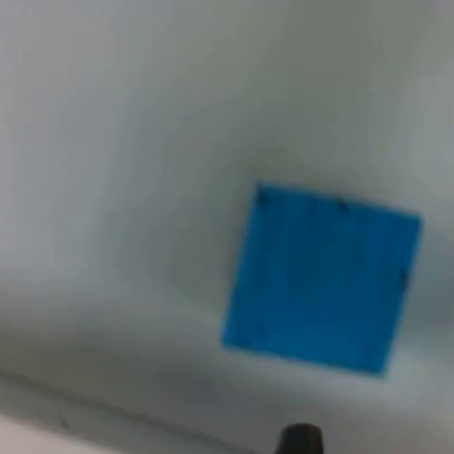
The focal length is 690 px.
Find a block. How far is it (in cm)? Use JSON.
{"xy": [323, 278], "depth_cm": 19.5}
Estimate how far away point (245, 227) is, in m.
0.260
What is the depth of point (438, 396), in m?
0.259
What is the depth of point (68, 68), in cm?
26.1
